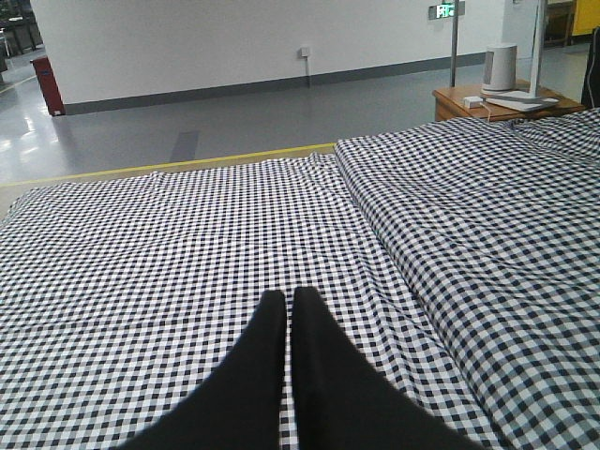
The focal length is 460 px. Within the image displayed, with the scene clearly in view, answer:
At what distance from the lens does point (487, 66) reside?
1.90 meters

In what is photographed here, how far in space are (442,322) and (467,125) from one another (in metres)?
0.82

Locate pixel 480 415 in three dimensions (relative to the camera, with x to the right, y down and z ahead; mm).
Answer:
(243, 267, 594)

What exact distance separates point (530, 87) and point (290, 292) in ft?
4.63

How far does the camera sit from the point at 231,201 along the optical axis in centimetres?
127.1

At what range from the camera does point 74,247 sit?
113.1cm

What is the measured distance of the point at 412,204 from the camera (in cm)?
98.5

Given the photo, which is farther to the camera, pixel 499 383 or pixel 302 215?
pixel 302 215

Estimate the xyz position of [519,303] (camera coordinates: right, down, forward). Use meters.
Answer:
(0.324, 0.138, 0.657)

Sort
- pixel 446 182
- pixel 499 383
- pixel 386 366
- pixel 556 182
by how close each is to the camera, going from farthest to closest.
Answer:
pixel 446 182 → pixel 556 182 → pixel 386 366 → pixel 499 383

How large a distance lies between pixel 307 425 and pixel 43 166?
149.37 inches

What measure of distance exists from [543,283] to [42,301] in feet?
2.98

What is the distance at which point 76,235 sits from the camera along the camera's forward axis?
1.19 metres

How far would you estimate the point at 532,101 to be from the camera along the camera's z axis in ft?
5.64

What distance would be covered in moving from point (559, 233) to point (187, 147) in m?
2.90

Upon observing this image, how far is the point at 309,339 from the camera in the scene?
90 millimetres

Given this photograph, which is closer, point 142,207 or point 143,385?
point 143,385

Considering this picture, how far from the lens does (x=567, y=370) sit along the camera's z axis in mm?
542

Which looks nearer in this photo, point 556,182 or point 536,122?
point 556,182

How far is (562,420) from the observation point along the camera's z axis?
19.43 inches

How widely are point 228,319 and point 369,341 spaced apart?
0.824ft

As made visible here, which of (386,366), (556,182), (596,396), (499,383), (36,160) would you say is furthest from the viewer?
(36,160)

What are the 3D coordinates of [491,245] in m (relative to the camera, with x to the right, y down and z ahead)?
(0.349, 0.070, 0.805)
